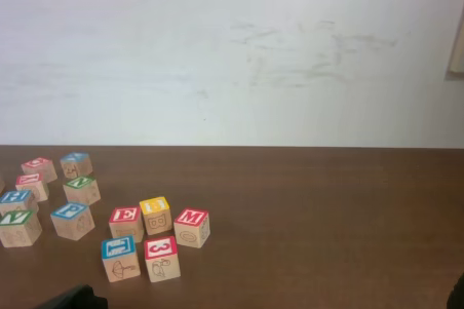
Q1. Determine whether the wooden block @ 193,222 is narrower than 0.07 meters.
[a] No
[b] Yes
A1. b

